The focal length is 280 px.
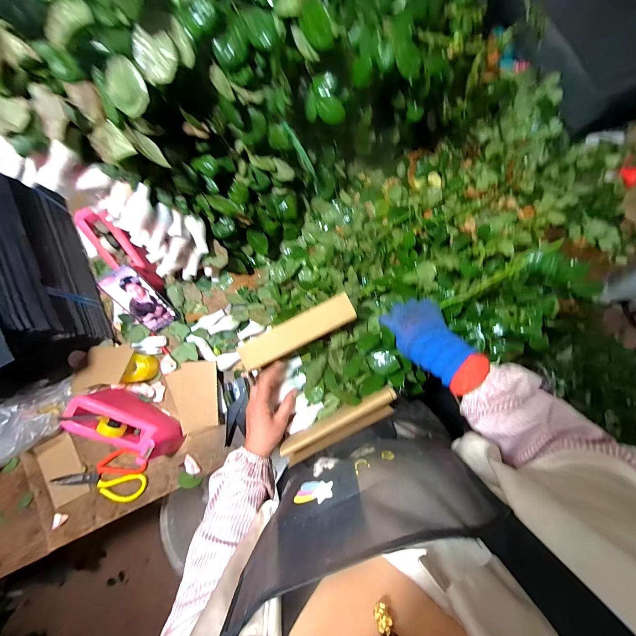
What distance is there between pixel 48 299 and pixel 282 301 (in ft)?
1.43

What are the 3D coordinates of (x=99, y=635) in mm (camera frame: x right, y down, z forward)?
(-1096, 1590, 1394)

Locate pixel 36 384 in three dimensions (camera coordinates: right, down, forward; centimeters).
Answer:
(-63.1, 15.0, 62.4)

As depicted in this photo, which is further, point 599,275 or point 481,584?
point 599,275

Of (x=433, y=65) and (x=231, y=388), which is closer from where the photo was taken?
(x=433, y=65)

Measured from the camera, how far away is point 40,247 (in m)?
0.56

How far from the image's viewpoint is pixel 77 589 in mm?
1410

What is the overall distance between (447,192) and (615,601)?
0.72m

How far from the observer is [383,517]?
0.24 metres

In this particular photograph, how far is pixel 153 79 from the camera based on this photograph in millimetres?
346

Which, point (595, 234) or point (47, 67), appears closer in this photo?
point (47, 67)

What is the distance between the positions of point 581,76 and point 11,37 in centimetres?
106.1

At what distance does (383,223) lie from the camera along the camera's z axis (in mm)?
673

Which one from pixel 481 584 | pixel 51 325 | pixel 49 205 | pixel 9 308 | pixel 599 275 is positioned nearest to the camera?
pixel 481 584

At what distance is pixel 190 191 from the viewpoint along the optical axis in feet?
1.56

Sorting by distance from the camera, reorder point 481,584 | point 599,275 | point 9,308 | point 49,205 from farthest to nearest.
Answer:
point 599,275
point 49,205
point 9,308
point 481,584

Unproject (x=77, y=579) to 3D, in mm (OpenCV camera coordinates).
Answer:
(-1210, 1313, 1398)

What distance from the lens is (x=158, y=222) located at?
0.48m

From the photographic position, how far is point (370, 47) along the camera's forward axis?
1.329ft

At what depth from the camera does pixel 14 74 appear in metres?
0.32

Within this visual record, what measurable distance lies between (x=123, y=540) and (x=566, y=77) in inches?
94.85

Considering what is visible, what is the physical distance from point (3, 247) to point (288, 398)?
55.8 cm

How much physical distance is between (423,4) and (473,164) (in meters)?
0.37
